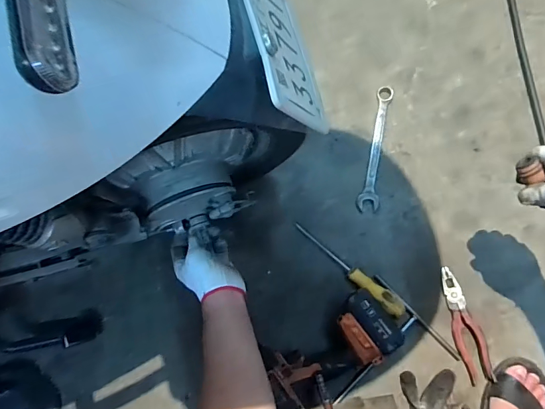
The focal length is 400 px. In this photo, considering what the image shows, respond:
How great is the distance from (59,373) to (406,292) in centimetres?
61.1

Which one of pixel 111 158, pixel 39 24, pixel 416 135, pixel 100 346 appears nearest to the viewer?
pixel 39 24

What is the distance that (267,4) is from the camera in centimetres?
41.0

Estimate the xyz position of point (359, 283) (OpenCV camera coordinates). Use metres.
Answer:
(0.151, 0.137, 0.670)

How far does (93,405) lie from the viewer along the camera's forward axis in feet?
2.164

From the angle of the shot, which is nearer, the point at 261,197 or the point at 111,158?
the point at 111,158

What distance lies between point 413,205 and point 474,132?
0.193m

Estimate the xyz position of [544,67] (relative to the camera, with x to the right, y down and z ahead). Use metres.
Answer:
(0.567, -0.283, 0.801)

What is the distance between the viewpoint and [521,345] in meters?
0.646

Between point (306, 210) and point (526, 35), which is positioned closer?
point (306, 210)

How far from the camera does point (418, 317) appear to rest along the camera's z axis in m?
0.670

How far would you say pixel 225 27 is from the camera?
0.327 metres

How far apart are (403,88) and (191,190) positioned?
0.525 meters

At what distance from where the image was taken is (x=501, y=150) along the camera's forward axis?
0.756 m

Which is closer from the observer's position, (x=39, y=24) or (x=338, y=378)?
(x=39, y=24)

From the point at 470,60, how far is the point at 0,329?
1.023 metres

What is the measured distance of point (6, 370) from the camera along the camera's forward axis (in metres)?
0.672

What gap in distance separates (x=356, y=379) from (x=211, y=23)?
0.570 m

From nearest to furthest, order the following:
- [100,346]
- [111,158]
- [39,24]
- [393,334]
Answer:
1. [39,24]
2. [111,158]
3. [393,334]
4. [100,346]

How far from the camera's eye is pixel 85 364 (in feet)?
2.271

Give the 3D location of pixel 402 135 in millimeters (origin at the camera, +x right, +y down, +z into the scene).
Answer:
(260, -135, 776)

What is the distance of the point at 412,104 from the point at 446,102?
69mm

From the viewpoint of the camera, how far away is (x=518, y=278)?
2.258 feet
